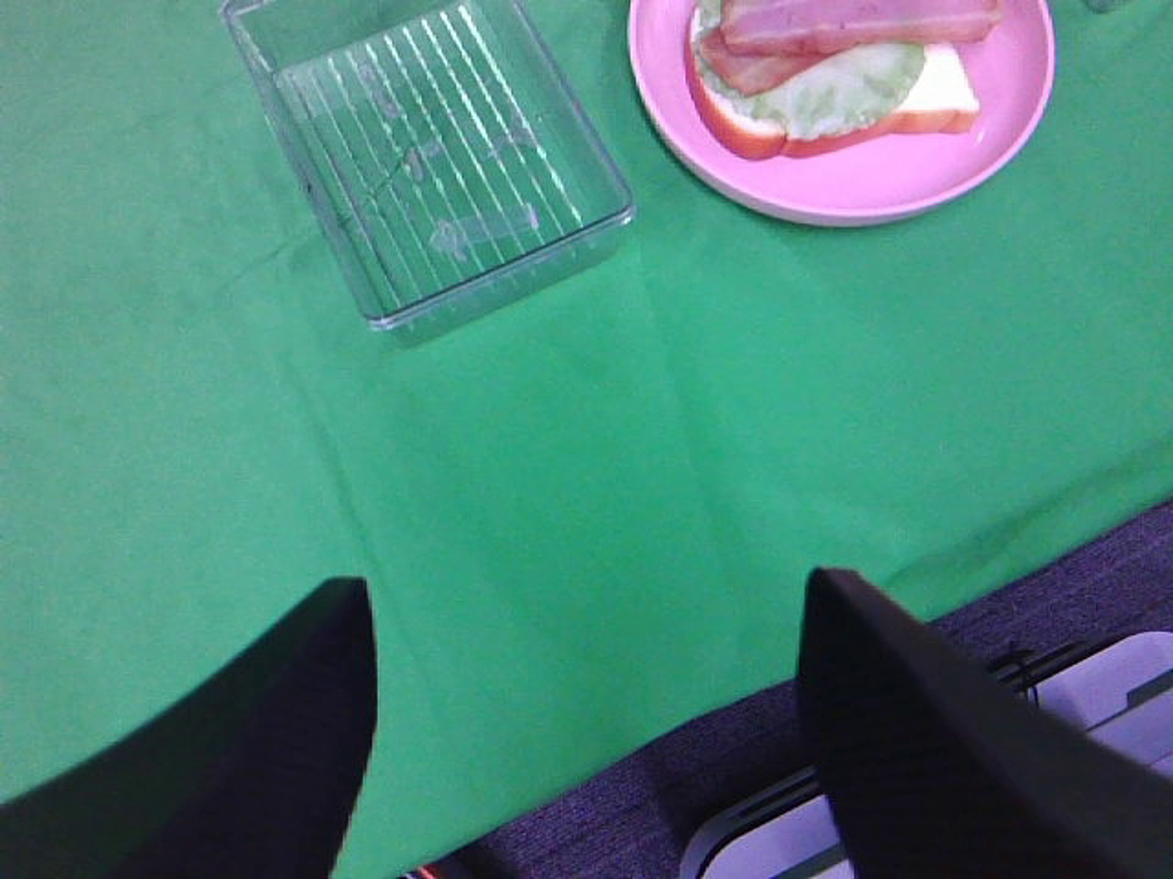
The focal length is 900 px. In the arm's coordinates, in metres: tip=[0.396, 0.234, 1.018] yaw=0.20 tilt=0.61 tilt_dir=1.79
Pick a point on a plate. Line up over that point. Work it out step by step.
Plate: pixel (889, 178)
Where the gripper would land: (574, 631)
Offset right in the picture ≈ 0.155 m
Offset up in the picture ≈ 0.224 m
Picture right, in the arm's axes = (cos(yaw), sin(yaw)) = (cos(0.20), sin(0.20)) = (0.980, 0.199)
Picture up, in the arm's axes = (-sin(yaw), cos(yaw)) = (-0.199, 0.980)
Move = offset right × picture right + offset up × picture up = 0.155 × (0.980, 0.199) + 0.224 × (-0.199, 0.980) = (0.107, 0.250) m
Target = tip + move = (0.396, 0.234) + (0.107, 0.250) = (0.503, 0.484) m
Distance to move = √(0.107² + 0.250²) = 0.272 m
Lined up before moving (within 0.02 m)? 0.272 ≥ 0.02, so no
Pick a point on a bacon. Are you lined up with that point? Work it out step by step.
Bacon: pixel (752, 74)
Where the gripper would land: (574, 631)
Offset right in the picture ≈ 0.083 m
Offset up in the picture ≈ 0.267 m
Picture right, in the arm's axes = (cos(yaw), sin(yaw)) = (cos(0.20), sin(0.20)) = (0.980, 0.199)
Picture up, in the arm's axes = (-sin(yaw), cos(yaw)) = (-0.199, 0.980)
Move = offset right × picture right + offset up × picture up = 0.083 × (0.980, 0.199) + 0.267 × (-0.199, 0.980) = (0.028, 0.278) m
Target = tip + move = (0.396, 0.234) + (0.028, 0.278) = (0.424, 0.512) m
Distance to move = √(0.028² + 0.278²) = 0.279 m
Lined up (within 0.02 m)? 0.279 ≥ 0.02, so no
